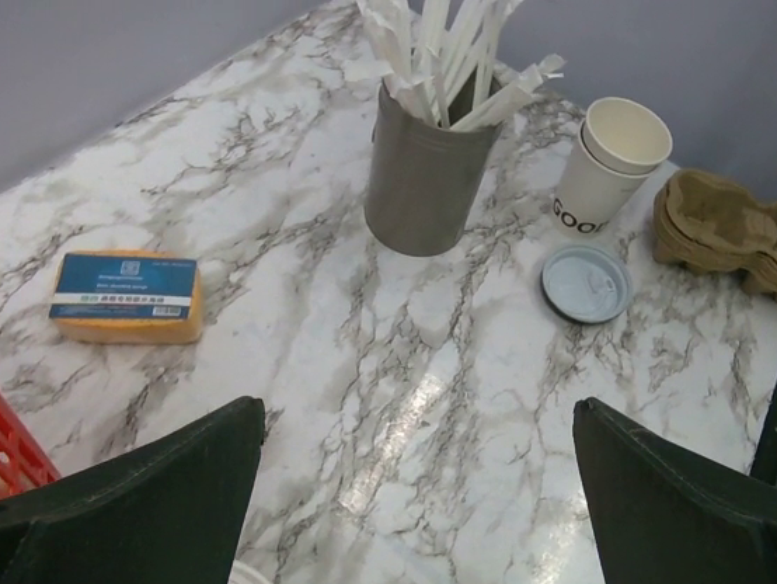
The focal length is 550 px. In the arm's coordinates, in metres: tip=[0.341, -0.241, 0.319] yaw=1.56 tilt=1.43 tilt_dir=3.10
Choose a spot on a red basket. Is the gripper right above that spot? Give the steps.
Red basket: pixel (20, 468)
Where the gripper would land: (357, 580)
Gap right in the picture: about -0.192 m
Gap up in the picture: about 0.036 m
Picture right, in the arm's axes = (cos(yaw), sin(yaw)) = (cos(1.56), sin(1.56)) = (0.011, 1.000)
Picture up, in the arm's axes = (-sin(yaw), cos(yaw)) = (-1.000, 0.011)
Move = gap right * picture right + gap up * picture up = -0.192 * (0.011, 1.000) + 0.036 * (-1.000, 0.011) = (-0.038, -0.192) m
New position = tip + move = (0.341, -0.241) + (-0.038, -0.192) = (0.303, -0.433) m
Length of the move = sqrt((-0.038)^2 + (-0.192)^2) = 0.196 m
Lined up (within 0.02 m)? 0.196 >= 0.02, so no
